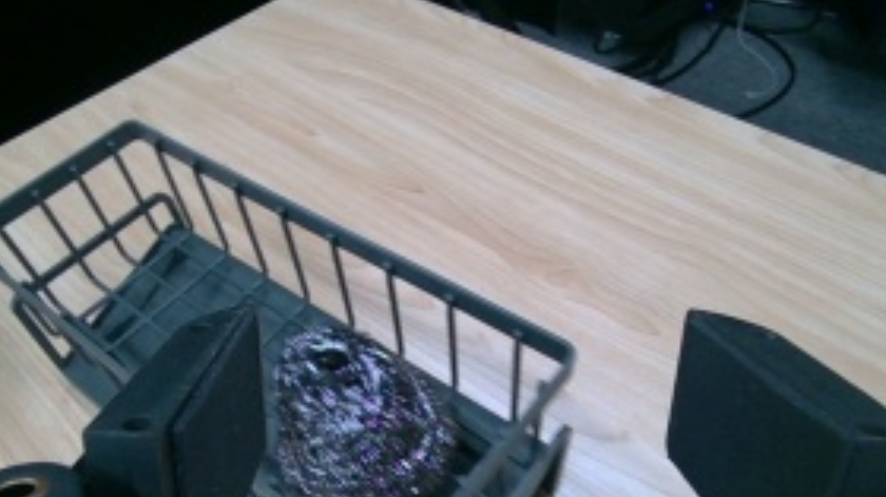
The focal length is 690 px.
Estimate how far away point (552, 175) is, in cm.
41.1
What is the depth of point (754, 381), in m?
0.081
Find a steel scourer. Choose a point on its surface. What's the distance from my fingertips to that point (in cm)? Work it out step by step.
Where the fingertips would meet: pixel (467, 372), depth ~ 11.2 cm
Steel scourer: pixel (359, 425), depth ~ 20.4 cm
Ahead = object depth - fingertip depth = 20.4 - 11.2 = 9.2 cm
Right of the fingertips ~ -2.5 cm
Down from the fingertips ~ 2.1 cm
Total distance = sqrt(ahead**2 + right**2 + down**2) = sqrt(9.2**2 + (-2.5)**2 + 2.1**2) = 9.8 cm
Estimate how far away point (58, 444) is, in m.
0.325
